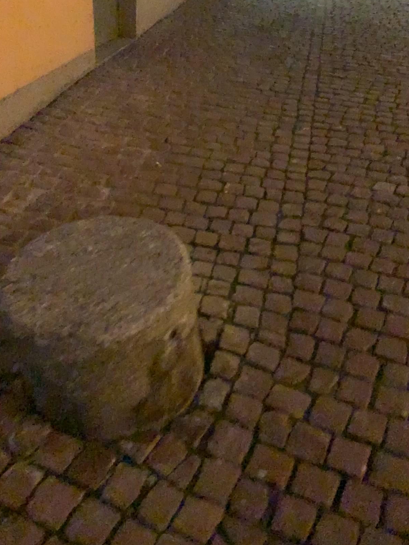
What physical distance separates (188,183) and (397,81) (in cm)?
238

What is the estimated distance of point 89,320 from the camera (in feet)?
3.97

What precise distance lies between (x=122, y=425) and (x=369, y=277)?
1.09 metres

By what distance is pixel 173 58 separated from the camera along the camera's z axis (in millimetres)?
4199

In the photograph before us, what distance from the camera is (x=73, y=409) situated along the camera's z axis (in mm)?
1350

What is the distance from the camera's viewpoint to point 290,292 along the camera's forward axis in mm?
1940

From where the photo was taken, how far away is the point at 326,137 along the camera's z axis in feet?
10.2

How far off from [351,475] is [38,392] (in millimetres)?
819

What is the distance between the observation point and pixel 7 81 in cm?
272

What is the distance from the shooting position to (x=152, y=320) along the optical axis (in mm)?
1269

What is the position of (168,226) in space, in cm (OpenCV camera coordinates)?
(-15, -19, 221)

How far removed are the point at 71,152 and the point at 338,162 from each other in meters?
1.38

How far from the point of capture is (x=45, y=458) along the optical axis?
1366 millimetres

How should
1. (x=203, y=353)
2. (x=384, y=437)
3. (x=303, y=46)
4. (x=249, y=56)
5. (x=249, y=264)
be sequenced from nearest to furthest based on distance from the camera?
1. (x=384, y=437)
2. (x=203, y=353)
3. (x=249, y=264)
4. (x=249, y=56)
5. (x=303, y=46)

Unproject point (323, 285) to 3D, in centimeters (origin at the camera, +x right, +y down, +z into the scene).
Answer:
(44, 5, 198)

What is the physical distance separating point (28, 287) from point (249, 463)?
0.71 meters

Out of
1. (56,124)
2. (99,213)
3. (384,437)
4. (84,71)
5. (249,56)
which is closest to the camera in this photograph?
(384,437)

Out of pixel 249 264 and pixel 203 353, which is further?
pixel 249 264

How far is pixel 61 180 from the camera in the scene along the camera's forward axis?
2443 mm

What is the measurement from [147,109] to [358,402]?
2278 mm

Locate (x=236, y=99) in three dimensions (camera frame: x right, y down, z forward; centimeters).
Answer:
(21, -114, 352)

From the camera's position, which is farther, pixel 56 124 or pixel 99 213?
pixel 56 124

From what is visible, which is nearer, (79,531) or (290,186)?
(79,531)
